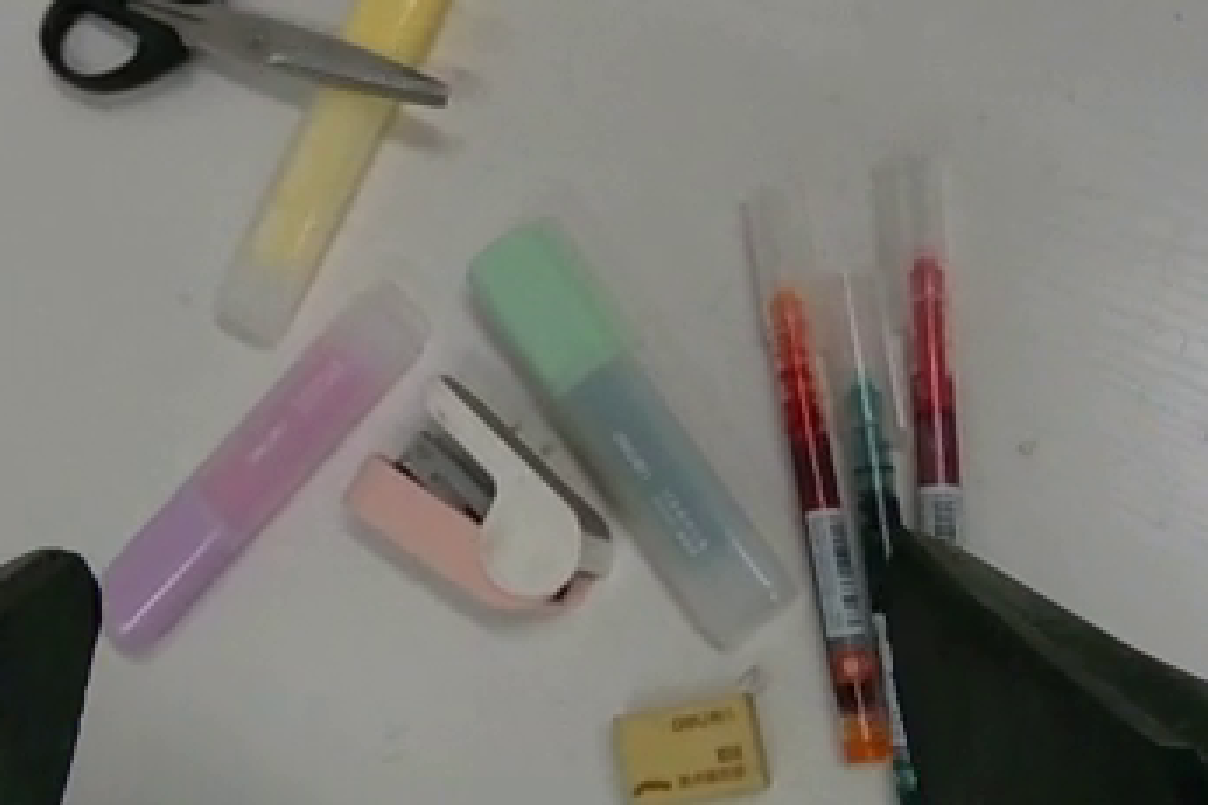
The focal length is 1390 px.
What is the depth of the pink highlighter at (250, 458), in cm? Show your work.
True span ~ 2.3 cm
Endpoints: (228, 438), (290, 495)
Span in pixels = sqrt((290 - 228)**2 + (495 - 438)**2) = 84 px
Distance = focal length * true span / span in pixels = 1390 * 2.3 / 84 = 38.1 cm
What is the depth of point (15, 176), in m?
0.437
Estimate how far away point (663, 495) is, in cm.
33.5
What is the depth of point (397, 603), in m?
0.361
